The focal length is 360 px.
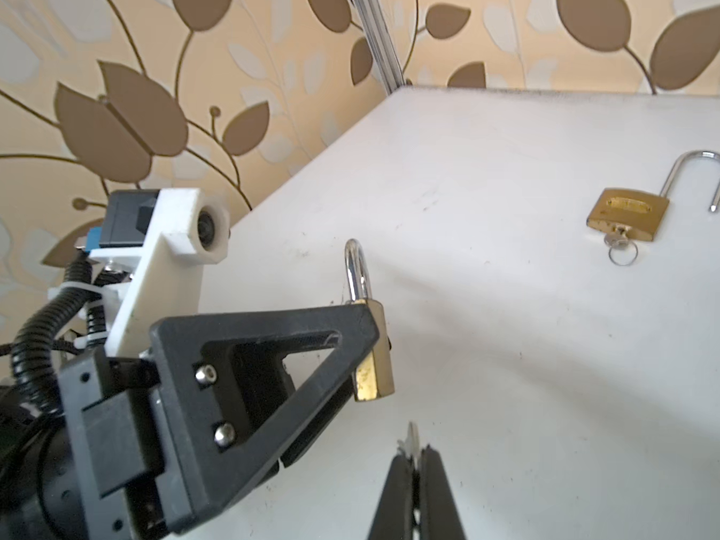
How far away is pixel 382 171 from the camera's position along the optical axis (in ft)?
1.830

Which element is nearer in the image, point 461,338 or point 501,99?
point 461,338

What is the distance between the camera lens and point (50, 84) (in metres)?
0.535

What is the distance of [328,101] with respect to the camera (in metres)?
0.750

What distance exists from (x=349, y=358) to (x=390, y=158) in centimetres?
48.0

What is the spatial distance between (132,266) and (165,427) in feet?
0.288

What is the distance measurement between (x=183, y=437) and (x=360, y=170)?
1.668ft

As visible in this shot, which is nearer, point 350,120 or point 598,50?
point 598,50

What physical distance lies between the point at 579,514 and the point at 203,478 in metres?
0.210

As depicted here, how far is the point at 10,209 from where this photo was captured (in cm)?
55.5

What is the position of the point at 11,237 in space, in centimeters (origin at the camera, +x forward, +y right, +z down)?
(56.5, -46.0, -4.1)

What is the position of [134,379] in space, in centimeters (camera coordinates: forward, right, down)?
(15.0, -8.2, 3.8)

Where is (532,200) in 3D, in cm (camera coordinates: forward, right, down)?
(37.9, 19.6, -7.3)

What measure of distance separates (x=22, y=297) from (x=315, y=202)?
1.402 feet

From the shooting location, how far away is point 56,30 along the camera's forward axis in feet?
1.708

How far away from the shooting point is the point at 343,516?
26.6 cm

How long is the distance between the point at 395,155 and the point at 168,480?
0.521 m

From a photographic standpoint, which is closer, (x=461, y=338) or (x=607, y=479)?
(x=607, y=479)

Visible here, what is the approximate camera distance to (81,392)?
0.445ft

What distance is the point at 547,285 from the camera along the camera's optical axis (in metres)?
0.304

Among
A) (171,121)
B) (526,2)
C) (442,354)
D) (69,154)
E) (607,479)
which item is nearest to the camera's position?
(607,479)

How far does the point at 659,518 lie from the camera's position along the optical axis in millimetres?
179

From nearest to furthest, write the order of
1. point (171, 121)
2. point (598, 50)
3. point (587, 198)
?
point (587, 198) → point (598, 50) → point (171, 121)
